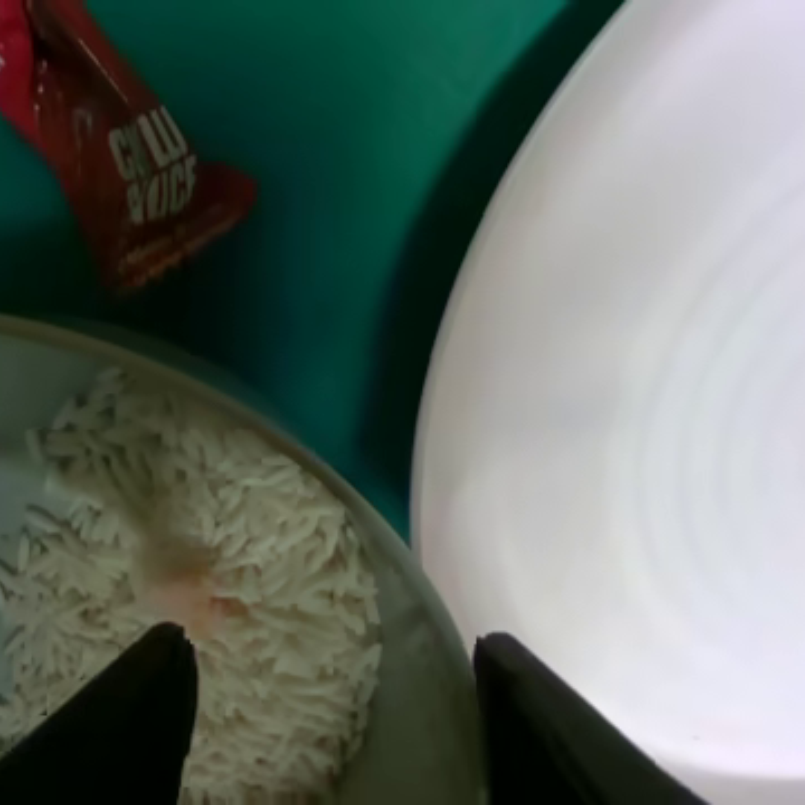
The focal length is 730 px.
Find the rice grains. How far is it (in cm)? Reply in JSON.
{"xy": [222, 584], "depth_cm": 11.2}
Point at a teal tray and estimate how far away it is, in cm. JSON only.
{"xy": [356, 135], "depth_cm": 10.5}
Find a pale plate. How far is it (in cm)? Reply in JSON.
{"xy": [736, 336], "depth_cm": 11.5}
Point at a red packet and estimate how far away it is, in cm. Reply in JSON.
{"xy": [101, 135], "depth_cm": 9.3}
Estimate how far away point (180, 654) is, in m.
0.09
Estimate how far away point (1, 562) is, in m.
0.12
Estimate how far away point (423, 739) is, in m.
0.11
